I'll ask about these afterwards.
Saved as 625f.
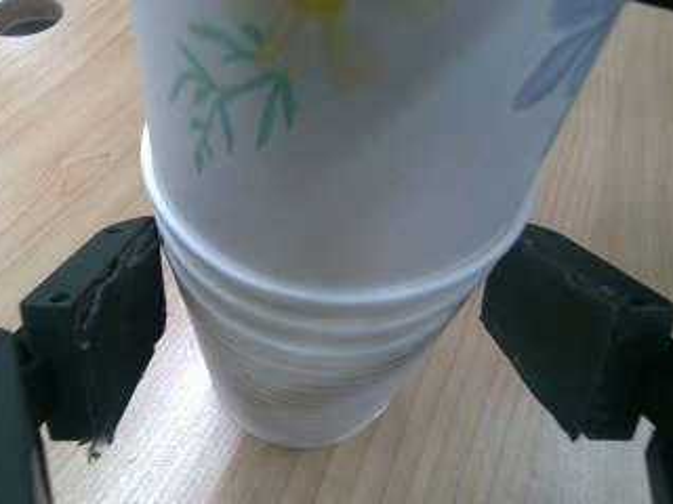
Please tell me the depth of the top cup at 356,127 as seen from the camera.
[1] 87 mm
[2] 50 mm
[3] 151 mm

[2] 50 mm

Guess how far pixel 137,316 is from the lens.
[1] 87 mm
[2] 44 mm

[1] 87 mm

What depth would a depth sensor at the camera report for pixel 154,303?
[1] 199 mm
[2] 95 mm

[2] 95 mm

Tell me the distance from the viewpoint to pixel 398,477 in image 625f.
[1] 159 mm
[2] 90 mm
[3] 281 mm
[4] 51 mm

[1] 159 mm

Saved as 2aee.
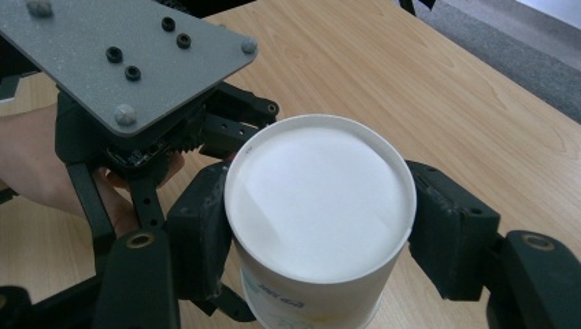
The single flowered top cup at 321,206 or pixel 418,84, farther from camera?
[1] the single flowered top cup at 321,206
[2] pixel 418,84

[2] pixel 418,84

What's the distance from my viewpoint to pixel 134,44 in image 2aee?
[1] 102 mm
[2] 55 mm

[1] 102 mm

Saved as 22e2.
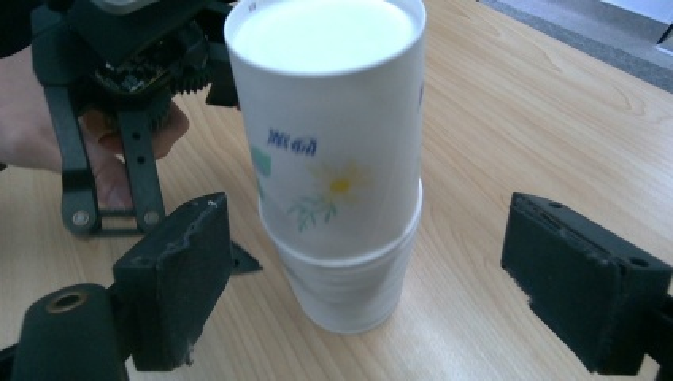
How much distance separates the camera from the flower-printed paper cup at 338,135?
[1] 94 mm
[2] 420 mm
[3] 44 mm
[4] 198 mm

[1] 94 mm

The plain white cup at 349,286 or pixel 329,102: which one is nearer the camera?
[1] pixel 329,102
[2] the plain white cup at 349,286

[1] pixel 329,102

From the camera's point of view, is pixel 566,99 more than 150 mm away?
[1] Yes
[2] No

[1] Yes

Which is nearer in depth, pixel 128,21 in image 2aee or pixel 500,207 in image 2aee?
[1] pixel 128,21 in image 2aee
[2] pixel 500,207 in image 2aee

[1] pixel 128,21 in image 2aee

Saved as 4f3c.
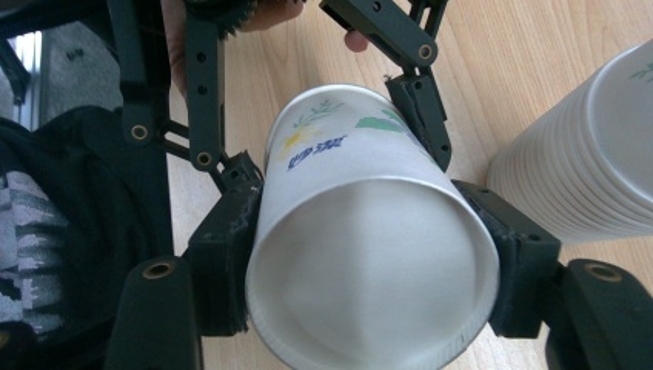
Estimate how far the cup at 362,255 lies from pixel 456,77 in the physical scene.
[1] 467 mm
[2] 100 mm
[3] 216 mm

[3] 216 mm

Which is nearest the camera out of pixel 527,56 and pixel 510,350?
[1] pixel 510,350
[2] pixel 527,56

[1] pixel 510,350

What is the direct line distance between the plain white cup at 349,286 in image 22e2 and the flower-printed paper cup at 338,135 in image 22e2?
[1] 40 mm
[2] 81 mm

[2] 81 mm

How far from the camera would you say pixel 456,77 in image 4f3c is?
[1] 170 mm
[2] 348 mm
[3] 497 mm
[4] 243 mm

[4] 243 mm

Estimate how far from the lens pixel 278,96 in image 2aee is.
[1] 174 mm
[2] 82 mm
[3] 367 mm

[3] 367 mm

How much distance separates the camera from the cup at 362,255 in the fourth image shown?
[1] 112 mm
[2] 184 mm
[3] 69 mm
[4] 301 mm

[3] 69 mm

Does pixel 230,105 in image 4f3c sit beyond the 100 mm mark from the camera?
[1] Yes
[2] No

[1] Yes

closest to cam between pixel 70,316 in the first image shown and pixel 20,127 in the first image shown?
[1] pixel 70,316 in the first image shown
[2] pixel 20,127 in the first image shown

[1] pixel 70,316 in the first image shown

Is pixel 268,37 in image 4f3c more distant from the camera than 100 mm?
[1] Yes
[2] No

[1] Yes

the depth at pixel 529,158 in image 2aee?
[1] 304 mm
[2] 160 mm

[1] 304 mm

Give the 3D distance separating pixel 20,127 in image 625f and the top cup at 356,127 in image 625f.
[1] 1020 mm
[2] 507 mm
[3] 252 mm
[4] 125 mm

[3] 252 mm

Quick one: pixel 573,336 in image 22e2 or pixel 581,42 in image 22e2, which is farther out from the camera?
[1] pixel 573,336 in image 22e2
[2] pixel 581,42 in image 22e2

[2] pixel 581,42 in image 22e2

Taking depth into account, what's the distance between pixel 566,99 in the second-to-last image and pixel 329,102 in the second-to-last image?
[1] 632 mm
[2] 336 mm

[2] 336 mm

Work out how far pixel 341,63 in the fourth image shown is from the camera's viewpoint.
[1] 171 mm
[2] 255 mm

[2] 255 mm

